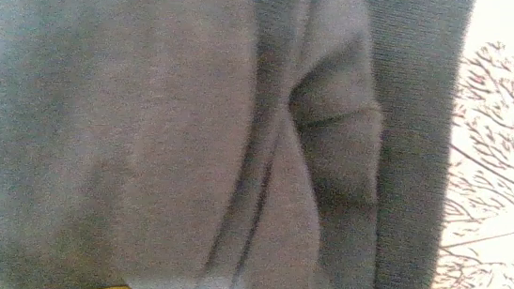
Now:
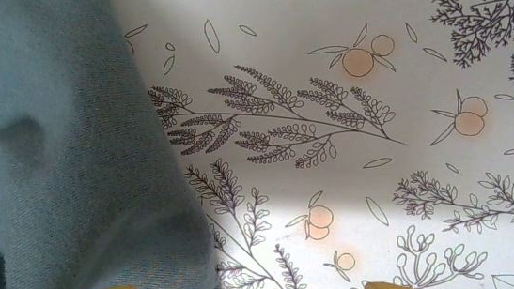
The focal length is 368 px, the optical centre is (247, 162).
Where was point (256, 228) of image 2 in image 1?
out of view
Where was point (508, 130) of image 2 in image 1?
out of view
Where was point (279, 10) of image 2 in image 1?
out of view
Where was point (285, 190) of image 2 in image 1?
out of view
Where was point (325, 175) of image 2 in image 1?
out of view
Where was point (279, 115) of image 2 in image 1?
out of view
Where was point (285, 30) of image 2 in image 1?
out of view
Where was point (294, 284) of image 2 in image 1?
out of view
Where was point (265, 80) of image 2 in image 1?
out of view
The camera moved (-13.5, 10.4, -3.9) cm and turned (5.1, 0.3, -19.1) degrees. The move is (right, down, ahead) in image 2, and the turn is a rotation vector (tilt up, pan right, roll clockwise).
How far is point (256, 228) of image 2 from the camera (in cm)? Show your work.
Same point in image 1: out of view, so can't triangulate
Estimated depth ≈ 14.2 cm
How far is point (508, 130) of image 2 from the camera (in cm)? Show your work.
Same point in image 1: out of view, so can't triangulate
Estimated depth ≈ 13.6 cm
